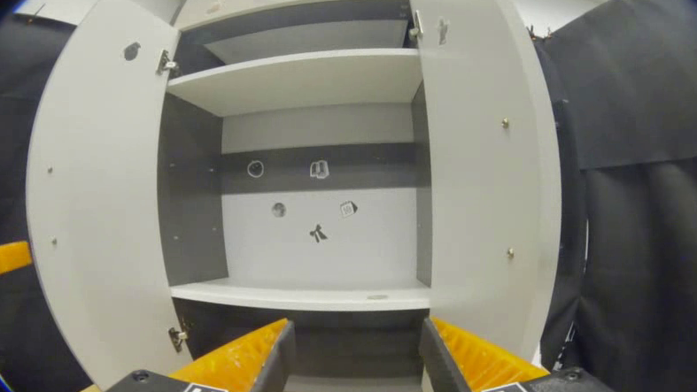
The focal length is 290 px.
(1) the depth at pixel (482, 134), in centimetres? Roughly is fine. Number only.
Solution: 21
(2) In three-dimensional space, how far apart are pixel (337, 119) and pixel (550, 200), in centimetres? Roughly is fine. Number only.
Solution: 62
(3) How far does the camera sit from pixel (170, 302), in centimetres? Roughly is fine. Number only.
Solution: 43
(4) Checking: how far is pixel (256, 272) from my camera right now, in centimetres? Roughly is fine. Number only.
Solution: 73
